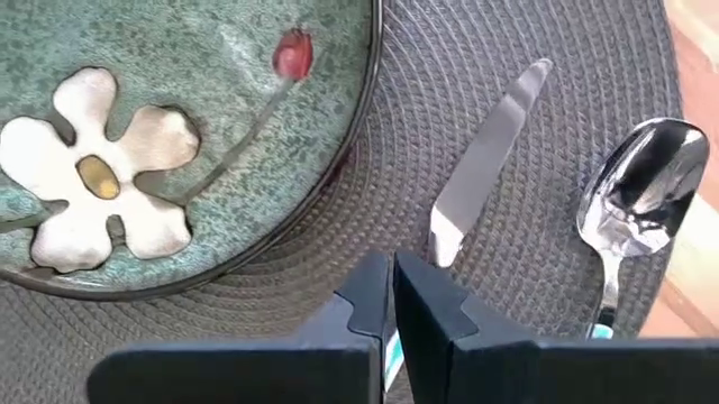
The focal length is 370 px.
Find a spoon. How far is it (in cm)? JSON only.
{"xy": [640, 190], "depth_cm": 14.6}
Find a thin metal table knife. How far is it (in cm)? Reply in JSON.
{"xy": [470, 184], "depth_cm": 15.8}
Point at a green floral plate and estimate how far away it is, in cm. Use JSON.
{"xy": [183, 104], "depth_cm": 16.4}
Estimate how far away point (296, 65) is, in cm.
16.1
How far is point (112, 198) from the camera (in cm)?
16.7
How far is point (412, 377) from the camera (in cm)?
8.3
